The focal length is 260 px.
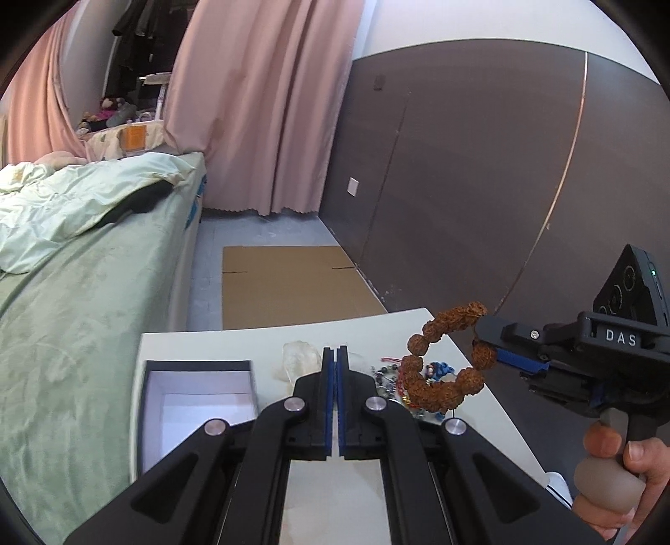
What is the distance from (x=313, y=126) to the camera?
53.29 inches

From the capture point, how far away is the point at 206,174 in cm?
133.8

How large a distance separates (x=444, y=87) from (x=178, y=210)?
3.321 feet

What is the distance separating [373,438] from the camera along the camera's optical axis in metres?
0.067

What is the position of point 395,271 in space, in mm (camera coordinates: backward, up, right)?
(-1084, 68, 258)

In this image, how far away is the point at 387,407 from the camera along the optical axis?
0.075 m

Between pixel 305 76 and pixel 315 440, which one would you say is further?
pixel 305 76

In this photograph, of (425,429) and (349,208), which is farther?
(349,208)

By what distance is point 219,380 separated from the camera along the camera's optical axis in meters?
0.218

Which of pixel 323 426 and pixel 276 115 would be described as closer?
pixel 323 426

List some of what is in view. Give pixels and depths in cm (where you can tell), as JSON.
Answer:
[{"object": "dark wall", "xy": [461, 168], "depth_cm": 70.8}, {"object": "crumpled clear plastic bag", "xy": [297, 356]}, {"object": "bracelet", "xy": [444, 361]}]

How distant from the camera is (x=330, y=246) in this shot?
60.35 inches

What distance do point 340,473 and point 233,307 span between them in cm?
87.4

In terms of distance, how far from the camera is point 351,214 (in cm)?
139.8

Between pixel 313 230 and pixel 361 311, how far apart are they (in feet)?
2.560

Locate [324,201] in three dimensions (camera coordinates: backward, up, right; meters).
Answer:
(-1.742, 0.597, -0.079)

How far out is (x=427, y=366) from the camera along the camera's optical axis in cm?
31.2

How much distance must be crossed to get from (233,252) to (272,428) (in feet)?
4.384
